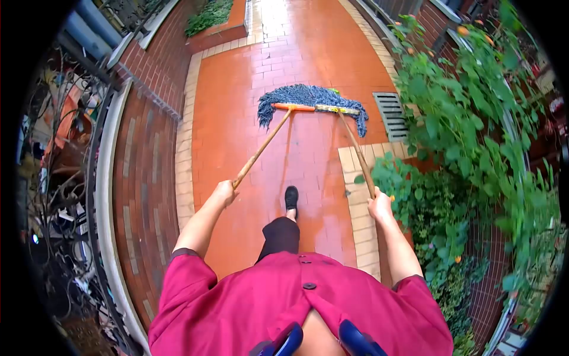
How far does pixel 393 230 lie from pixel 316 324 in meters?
0.327

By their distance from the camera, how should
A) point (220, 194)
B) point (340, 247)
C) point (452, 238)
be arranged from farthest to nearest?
point (340, 247), point (452, 238), point (220, 194)

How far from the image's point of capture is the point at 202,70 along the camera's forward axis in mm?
1578

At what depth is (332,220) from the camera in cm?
129.6

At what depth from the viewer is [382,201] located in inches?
18.77

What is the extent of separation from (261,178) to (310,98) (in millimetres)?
782

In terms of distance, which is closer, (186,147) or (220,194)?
(220,194)

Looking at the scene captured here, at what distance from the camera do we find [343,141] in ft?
4.656

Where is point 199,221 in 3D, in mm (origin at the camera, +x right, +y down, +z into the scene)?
(-218, 90, 372)

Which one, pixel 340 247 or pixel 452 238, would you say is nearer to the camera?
pixel 452 238

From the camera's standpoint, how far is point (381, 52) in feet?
5.266

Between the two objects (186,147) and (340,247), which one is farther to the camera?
(186,147)

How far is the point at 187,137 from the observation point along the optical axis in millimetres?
1455

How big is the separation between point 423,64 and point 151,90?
1676 millimetres

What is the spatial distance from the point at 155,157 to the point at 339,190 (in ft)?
4.842

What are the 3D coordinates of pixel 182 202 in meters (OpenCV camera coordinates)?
(-0.957, 0.175, 1.341)

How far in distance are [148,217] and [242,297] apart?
48.52 inches

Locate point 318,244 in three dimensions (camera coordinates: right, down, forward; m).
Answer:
(0.173, 0.464, 1.280)

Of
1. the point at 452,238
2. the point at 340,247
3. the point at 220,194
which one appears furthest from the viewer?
the point at 340,247

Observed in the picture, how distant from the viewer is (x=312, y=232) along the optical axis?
127.3 centimetres

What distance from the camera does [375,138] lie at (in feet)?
4.571

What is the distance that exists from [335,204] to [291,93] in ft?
3.245

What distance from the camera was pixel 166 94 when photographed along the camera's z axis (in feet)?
3.952
